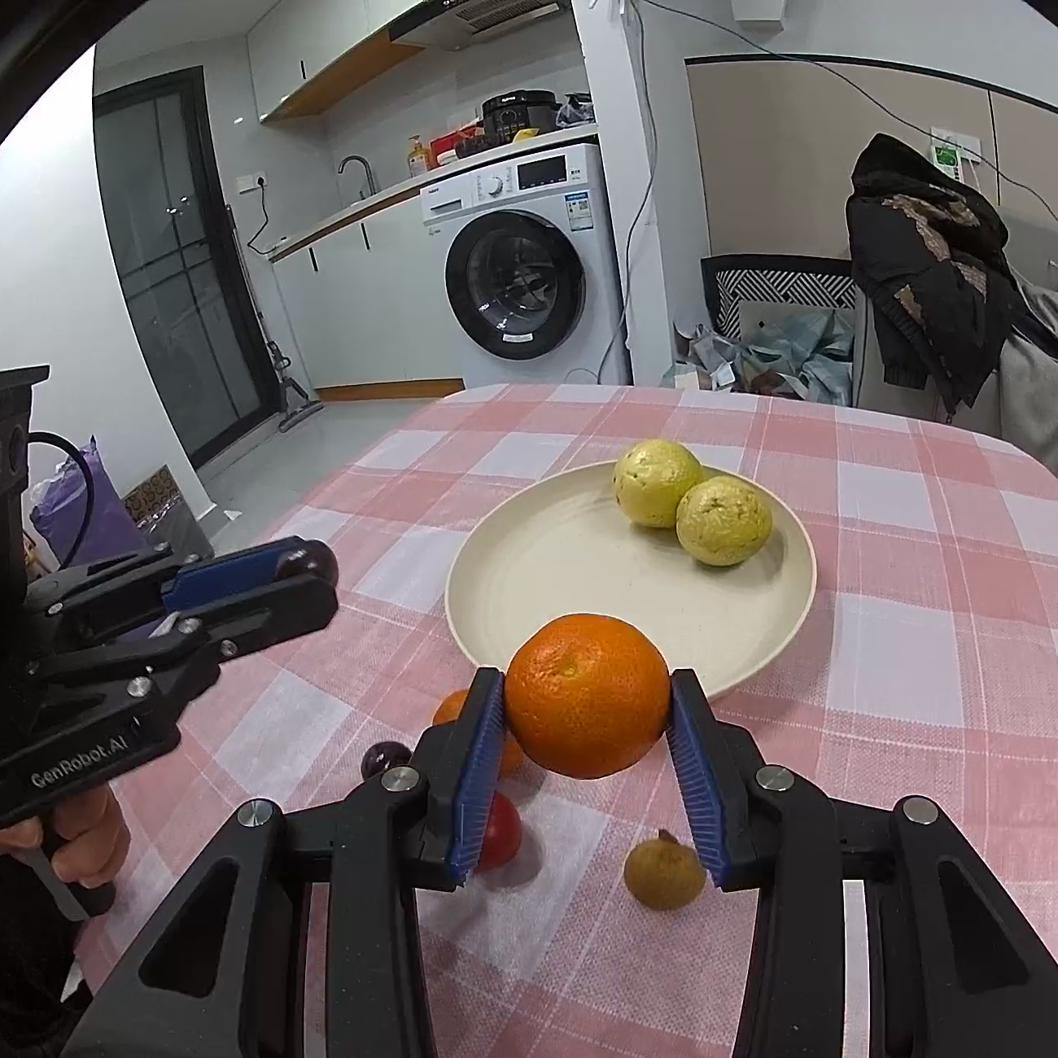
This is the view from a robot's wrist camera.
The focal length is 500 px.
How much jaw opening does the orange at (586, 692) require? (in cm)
3.7

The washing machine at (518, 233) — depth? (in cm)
119.6

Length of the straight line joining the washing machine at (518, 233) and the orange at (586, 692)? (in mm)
1475

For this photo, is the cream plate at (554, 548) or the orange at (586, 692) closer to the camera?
orange

